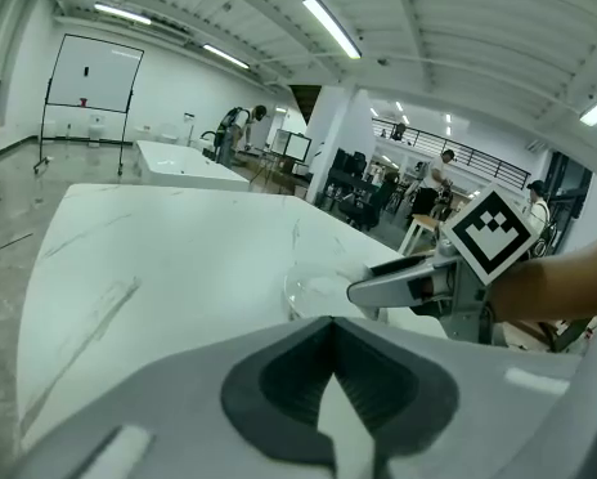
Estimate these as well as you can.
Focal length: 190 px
**Question:** Which one's nearer, the point at (x=232, y=50) or the point at (x=304, y=56)?
**Answer:** The point at (x=304, y=56).

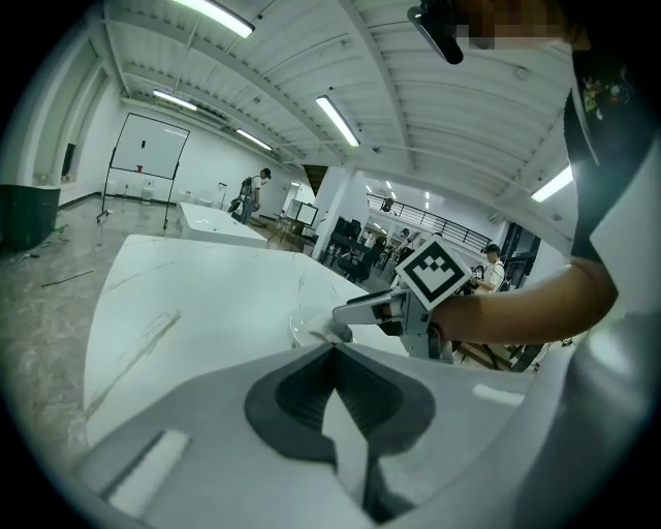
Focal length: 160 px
**Question:** Which one's nearer, the point at (x=431, y=243) or the point at (x=222, y=265)?
**Answer:** The point at (x=431, y=243).

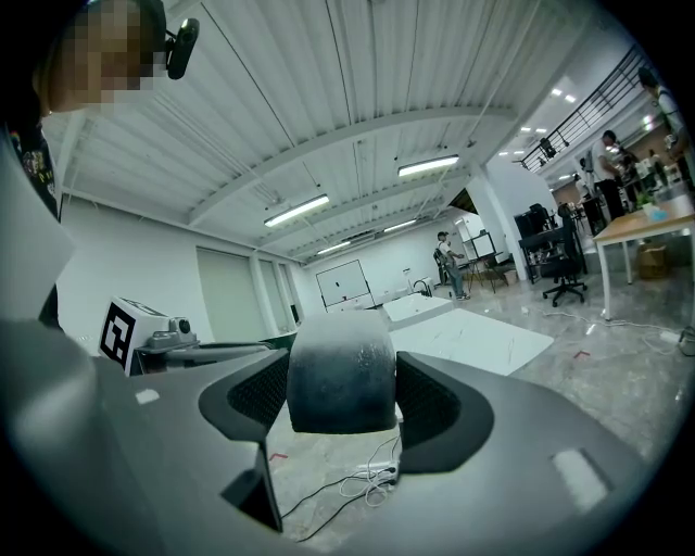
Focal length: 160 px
**Question:** Which one's nearer, the point at (x=468, y=162) or the point at (x=325, y=168)?
**Answer:** The point at (x=325, y=168).

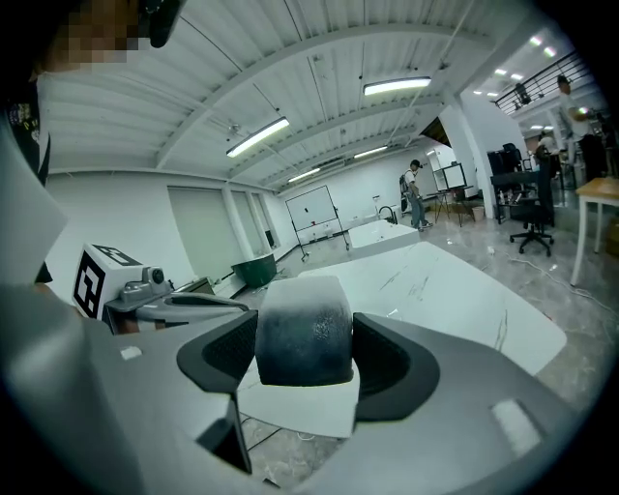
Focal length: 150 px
**Question:** Which one's nearer, the point at (x=296, y=112) or the point at (x=191, y=230)?
**Answer:** The point at (x=296, y=112).

